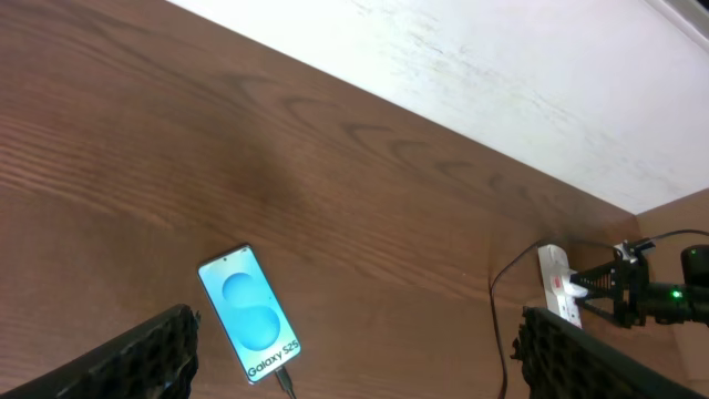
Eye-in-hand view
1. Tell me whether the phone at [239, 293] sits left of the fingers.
yes
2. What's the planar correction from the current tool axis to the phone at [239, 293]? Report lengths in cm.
The in-plane displacement from the gripper axis to the phone at [239, 293] amounts to 13.9 centimeters to the left and 21.4 centimeters down.
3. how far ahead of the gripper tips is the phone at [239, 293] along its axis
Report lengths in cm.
The forward offset of the phone at [239, 293] from the gripper's fingertips along the approach axis is 26.2 centimeters.
